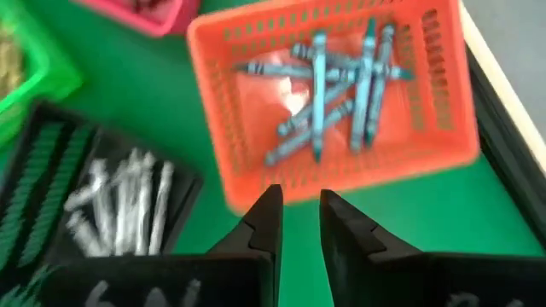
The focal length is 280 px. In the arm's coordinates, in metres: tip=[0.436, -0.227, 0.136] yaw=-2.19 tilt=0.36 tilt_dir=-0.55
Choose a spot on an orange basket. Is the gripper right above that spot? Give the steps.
Orange basket: pixel (336, 94)
Spot straight below the gripper: (295, 184)
Offset right in the image ≈ 0.032 m
Offset up in the image ≈ 0.063 m
Image right, in the arm's axes = (cos(yaw), sin(yaw)) = (cos(-2.19), sin(-2.19)) = (-0.580, -0.814)
Image up, in the arm's axes = (-sin(yaw), cos(yaw)) = (0.814, -0.580)
Move = offset right × image right + offset up × image up = 0.032 × (-0.580, -0.814) + 0.063 × (0.814, -0.580) = (0.033, -0.063) m
Target = tip + move = (0.436, -0.227) + (0.033, -0.063) = (0.469, -0.290) m
Length of the move = √(0.033² + (-0.063)²) = 0.071 m
Lined up (within 0.02 m)? 0.071 ≥ 0.02, so no
